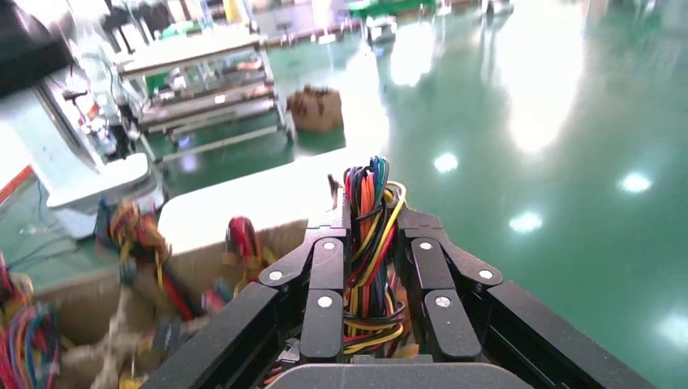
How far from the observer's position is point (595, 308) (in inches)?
51.34

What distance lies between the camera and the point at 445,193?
6.749ft

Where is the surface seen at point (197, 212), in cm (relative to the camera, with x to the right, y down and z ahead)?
(-39.1, 3.7, 92.8)

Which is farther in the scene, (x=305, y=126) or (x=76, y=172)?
(x=305, y=126)

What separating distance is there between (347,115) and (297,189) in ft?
7.874

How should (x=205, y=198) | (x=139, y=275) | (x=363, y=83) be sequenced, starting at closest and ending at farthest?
1. (x=139, y=275)
2. (x=205, y=198)
3. (x=363, y=83)

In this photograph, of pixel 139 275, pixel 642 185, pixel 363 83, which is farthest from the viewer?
pixel 363 83

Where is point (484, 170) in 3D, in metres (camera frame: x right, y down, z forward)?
(0.853, -0.173, 2.178)

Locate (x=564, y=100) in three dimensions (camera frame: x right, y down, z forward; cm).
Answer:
(173.4, -77.9, 279.2)

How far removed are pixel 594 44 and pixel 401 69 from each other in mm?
2054

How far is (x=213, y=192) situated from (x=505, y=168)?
1.778 meters

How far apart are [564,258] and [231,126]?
9.809 ft

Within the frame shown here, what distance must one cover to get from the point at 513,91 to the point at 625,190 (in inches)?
61.21

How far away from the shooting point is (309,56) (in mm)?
5287

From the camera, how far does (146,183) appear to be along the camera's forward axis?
2.264 m

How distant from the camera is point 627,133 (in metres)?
2.267

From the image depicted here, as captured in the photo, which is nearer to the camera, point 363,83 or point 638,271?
point 638,271

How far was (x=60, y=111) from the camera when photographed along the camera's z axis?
1.871 m

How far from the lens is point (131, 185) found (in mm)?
2174

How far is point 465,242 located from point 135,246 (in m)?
1.587

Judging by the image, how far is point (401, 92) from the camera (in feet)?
11.472

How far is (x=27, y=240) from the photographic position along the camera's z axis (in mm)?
2325

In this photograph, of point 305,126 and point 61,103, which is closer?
point 61,103
